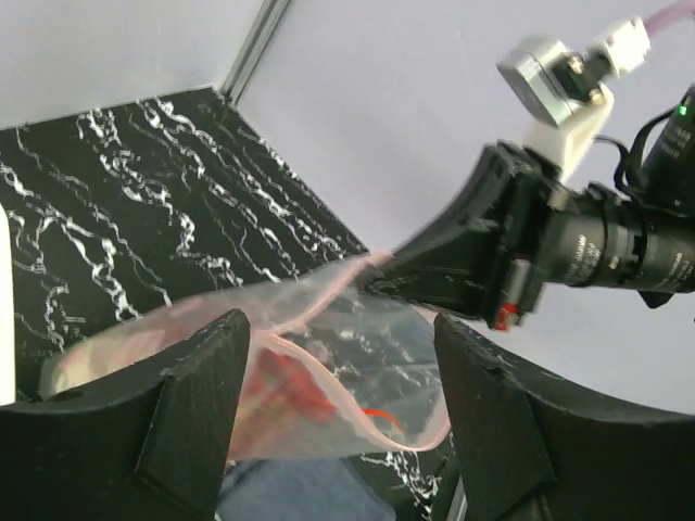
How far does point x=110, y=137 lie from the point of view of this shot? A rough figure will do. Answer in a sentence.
Seen from the camera, point x=110, y=137 lies at a depth of 57 centimeters.
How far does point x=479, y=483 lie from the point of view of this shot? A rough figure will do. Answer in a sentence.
Seen from the camera, point x=479, y=483 lies at a depth of 10 centimeters.
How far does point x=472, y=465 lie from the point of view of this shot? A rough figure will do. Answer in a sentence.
Seen from the camera, point x=472, y=465 lies at a depth of 10 centimeters.
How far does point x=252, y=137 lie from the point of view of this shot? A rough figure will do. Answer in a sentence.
Seen from the camera, point x=252, y=137 lies at a depth of 74 centimeters.
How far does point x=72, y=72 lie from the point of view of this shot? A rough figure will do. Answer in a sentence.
Seen from the camera, point x=72, y=72 lies at a depth of 50 centimeters.
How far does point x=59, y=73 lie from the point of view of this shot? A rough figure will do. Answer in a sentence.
Seen from the camera, point x=59, y=73 lies at a depth of 49 centimeters.
